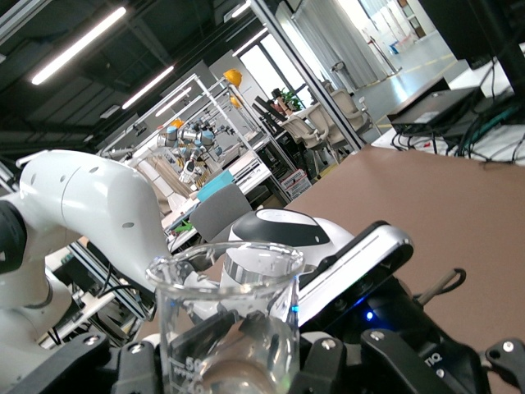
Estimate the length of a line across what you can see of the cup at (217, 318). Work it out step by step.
Actual size: about 4.3 cm
Endpoints: (159, 318), (297, 318)
Size in the image = 297 - 159 = 138 px
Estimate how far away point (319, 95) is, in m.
1.257
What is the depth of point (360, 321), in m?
0.195
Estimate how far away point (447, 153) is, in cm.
80.9
